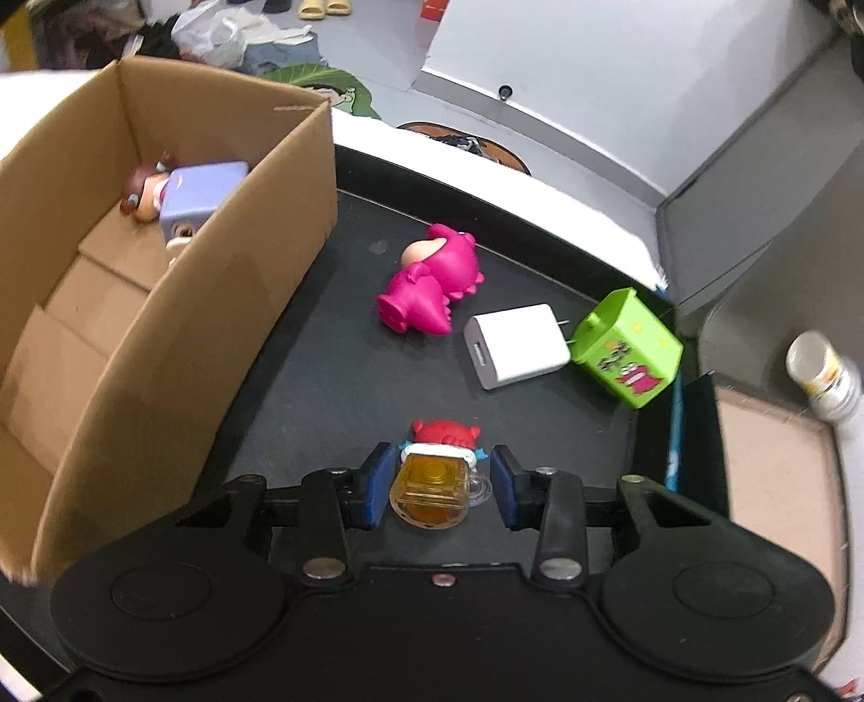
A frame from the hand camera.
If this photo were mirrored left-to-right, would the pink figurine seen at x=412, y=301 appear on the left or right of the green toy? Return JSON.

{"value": "right"}

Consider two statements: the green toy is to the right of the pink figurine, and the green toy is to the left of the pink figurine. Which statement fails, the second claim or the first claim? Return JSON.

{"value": "the second claim"}

